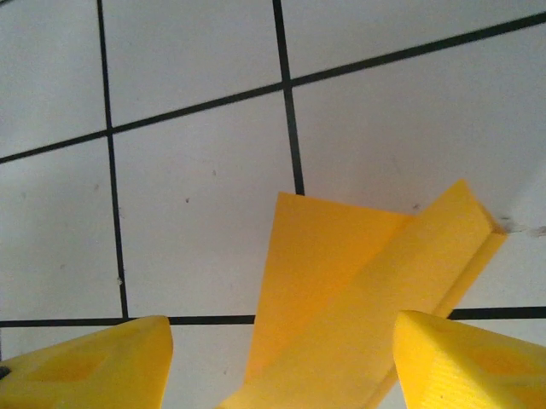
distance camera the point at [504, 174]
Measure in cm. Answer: 11.8 cm.
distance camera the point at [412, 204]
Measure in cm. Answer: 12.8 cm.
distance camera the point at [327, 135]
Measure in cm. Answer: 13.9 cm.
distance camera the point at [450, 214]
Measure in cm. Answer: 12.3 cm.
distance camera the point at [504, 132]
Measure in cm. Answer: 11.8 cm.
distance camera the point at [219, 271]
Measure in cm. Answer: 15.4 cm.
